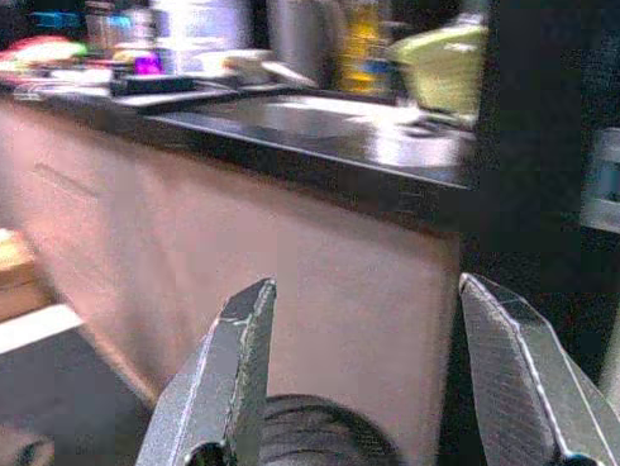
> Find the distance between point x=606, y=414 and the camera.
Roughly 70 mm from the viewpoint.
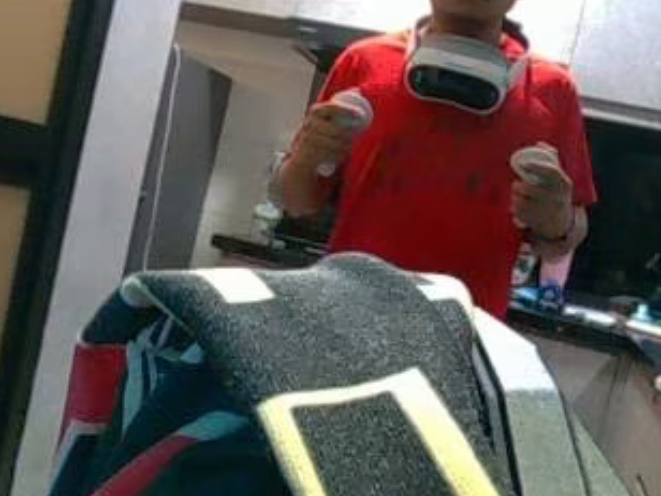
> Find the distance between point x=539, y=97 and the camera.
Roughly 1275 mm from the viewpoint.
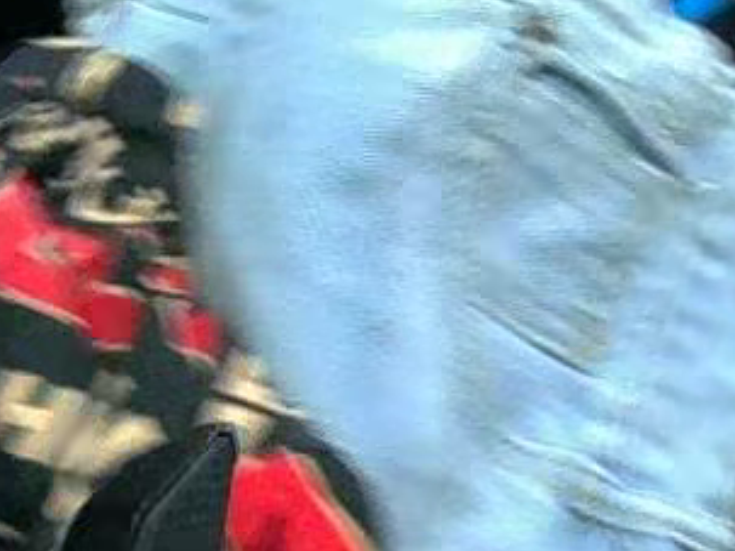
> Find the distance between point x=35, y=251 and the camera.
Roughly 193 mm from the viewpoint.
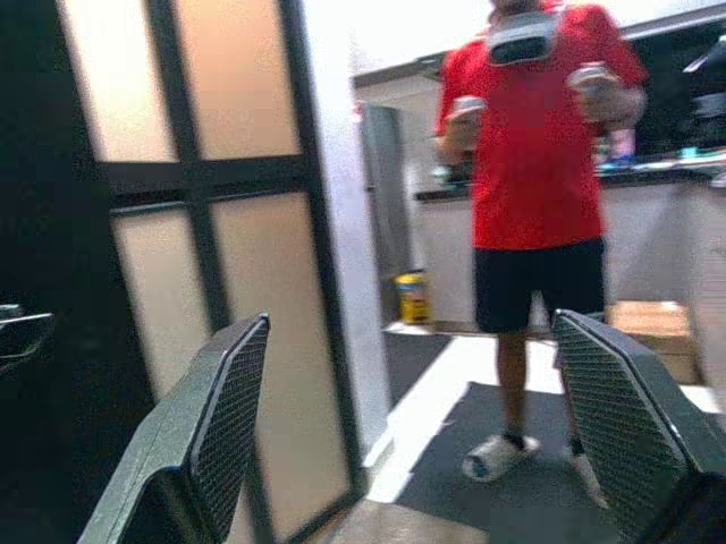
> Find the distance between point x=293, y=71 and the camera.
Roughly 1062 mm from the viewpoint.
